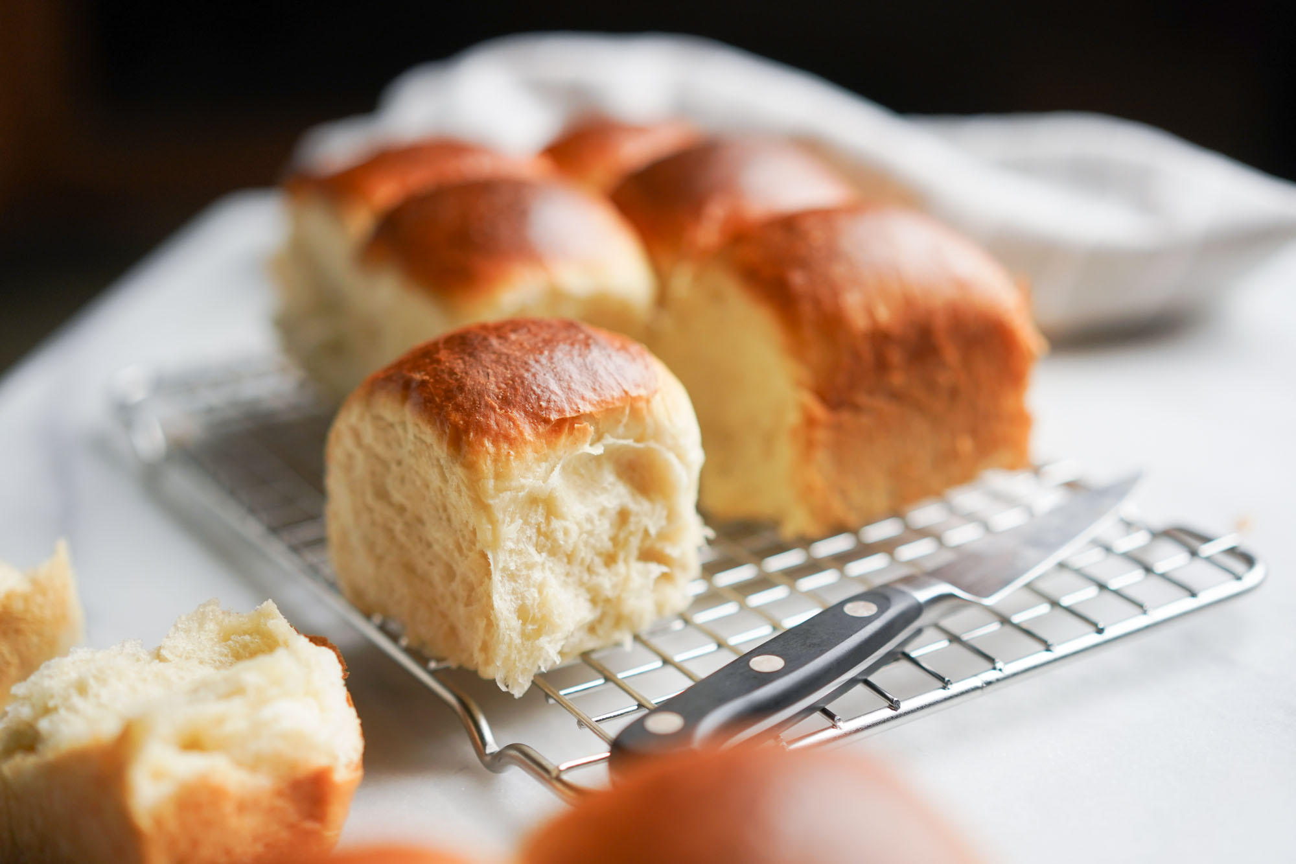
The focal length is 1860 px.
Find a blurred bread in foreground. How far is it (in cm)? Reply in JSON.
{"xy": [749, 813], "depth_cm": 31.9}
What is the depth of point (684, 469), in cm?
45.1
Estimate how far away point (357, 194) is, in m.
0.623
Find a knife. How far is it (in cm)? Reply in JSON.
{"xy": [859, 634], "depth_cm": 41.1}
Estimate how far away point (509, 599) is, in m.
0.426
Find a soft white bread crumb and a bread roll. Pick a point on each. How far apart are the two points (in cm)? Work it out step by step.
Soft white bread crumb: at (516, 496), depth: about 42.2 cm
Bread roll: at (847, 366), depth: about 51.0 cm
Difference in the image plane: about 9.1 cm
Depth difference = 51.0 - 42.2 = 8.8 cm
Total distance = sqrt(difference in the image plane^2 + depth difference^2) = sqrt(9.1^2 + 8.8^2) = 12.7 cm
